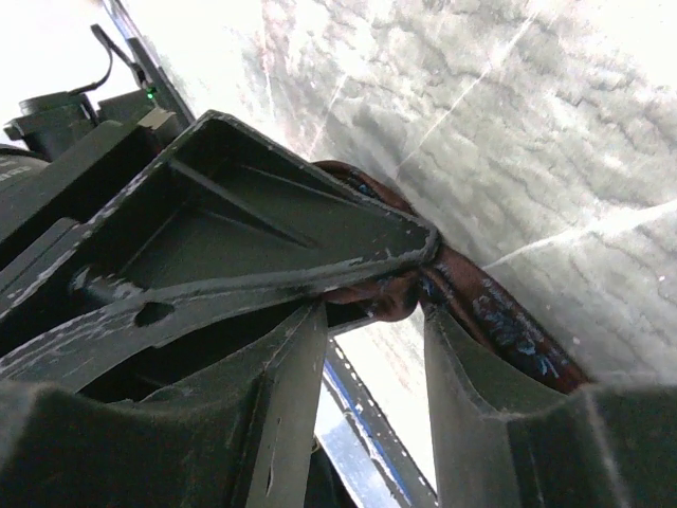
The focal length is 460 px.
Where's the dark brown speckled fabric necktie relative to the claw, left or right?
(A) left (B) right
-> (B)
